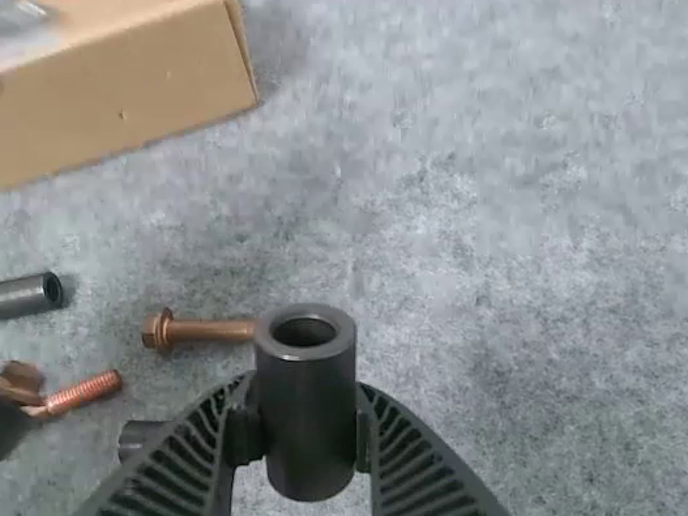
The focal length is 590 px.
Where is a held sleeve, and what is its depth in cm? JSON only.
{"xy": [304, 376], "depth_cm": 10.8}
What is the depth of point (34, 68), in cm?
26.1
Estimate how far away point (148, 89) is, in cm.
28.8
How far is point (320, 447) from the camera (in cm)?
11.7
